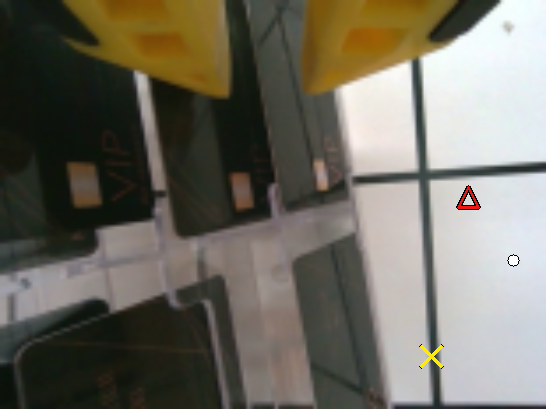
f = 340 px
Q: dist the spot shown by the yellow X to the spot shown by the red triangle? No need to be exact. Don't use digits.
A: three inches
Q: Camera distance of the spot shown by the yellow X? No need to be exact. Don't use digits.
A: six inches
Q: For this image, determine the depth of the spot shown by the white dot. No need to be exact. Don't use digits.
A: five inches
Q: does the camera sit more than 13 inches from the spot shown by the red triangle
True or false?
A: false
